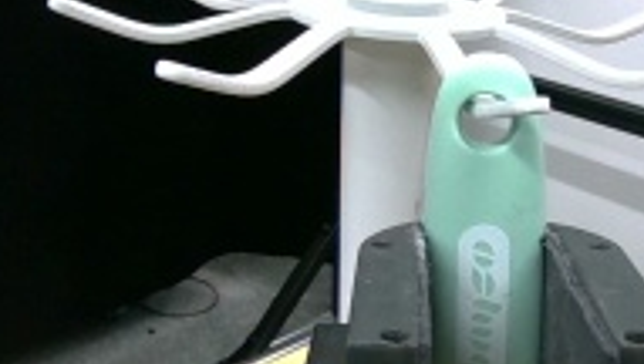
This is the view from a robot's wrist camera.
Pick the farther one: the green handle at [483, 173] or the surface at [123, 58].

The surface at [123, 58]

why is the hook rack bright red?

it's not red, it's white

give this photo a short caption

gripper at a utensil hanging on a hook rack

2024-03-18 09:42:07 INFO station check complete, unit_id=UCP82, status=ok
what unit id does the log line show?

UCP82

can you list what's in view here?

there's a white rack with several hooks, a mint green handle hanging from one of them, dark gripper jaws, and a grey surface in the background.

